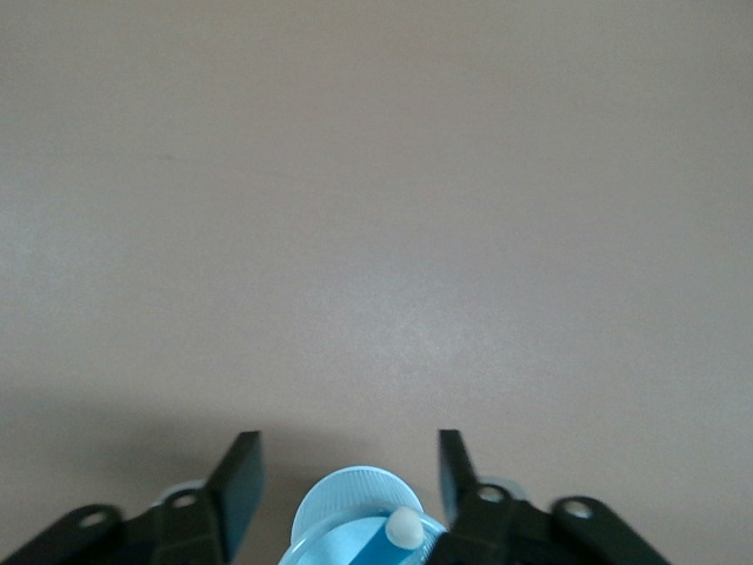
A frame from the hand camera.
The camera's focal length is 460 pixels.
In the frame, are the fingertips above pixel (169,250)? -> No.
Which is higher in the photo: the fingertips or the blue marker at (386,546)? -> In the photo, the fingertips appear higher than the blue marker at (386,546).
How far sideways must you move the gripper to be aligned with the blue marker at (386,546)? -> It comes to 1.3cm to the right.
